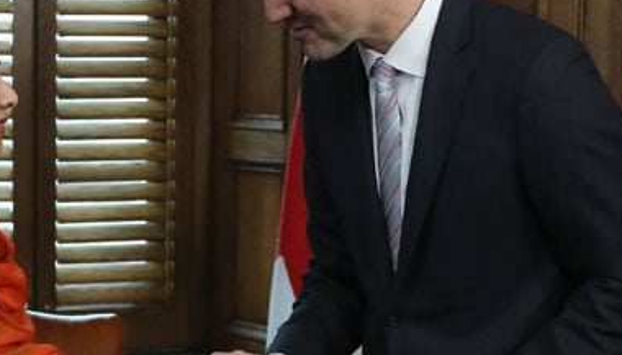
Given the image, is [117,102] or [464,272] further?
[117,102]

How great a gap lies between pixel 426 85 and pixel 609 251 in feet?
0.94

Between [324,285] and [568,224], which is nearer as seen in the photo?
[568,224]

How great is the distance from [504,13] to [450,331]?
394mm

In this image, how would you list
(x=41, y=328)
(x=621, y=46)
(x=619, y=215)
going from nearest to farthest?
(x=619, y=215)
(x=41, y=328)
(x=621, y=46)

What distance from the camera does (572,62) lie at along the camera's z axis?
61.7 inches

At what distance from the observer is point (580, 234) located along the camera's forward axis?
155 centimetres

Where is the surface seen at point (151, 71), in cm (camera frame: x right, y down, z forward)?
(-42, -28, 353)

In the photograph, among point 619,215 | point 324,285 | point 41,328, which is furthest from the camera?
point 41,328

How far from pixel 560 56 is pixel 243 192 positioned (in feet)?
6.62

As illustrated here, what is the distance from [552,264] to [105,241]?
6.82 ft

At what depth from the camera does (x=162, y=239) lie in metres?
3.60

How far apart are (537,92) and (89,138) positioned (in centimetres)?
211

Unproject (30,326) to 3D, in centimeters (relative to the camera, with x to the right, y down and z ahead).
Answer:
(-42, 22, 200)

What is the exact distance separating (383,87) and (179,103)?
6.26ft

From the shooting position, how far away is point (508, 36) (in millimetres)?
1611

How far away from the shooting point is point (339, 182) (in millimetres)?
1728

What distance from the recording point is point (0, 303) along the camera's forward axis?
193 centimetres

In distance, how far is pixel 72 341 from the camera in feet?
7.33

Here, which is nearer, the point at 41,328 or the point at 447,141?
the point at 447,141

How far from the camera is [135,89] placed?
351 centimetres

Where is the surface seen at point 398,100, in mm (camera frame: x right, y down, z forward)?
(110, -97, 1696)

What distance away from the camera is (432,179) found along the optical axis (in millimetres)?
1593
